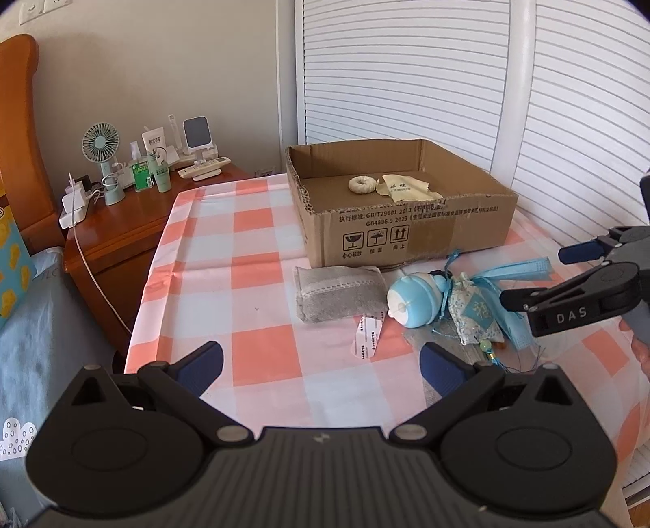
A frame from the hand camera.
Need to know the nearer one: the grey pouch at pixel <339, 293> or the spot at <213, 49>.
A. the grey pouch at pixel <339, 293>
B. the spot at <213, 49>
A.

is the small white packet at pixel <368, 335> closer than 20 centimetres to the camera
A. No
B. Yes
A.

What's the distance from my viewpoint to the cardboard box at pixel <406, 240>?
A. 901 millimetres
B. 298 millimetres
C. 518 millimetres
B.

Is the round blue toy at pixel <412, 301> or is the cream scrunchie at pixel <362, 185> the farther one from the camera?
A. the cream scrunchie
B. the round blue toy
A.

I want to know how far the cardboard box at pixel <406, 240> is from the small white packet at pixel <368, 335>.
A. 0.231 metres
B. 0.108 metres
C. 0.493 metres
B.

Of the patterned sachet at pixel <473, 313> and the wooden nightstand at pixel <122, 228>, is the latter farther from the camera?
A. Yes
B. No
A.

